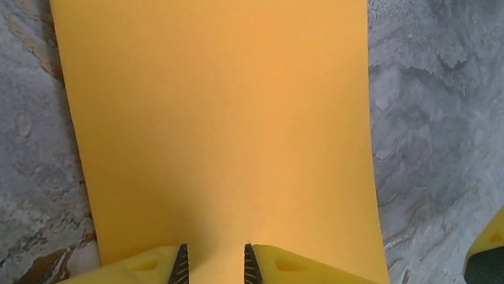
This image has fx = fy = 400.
To aim the arm at the orange-yellow paper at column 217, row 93, jog it 0 mm to the right and 33 mm up.
Projected onto the approach axis, the distance from the fingertips to the orange-yellow paper comes to 25 mm.
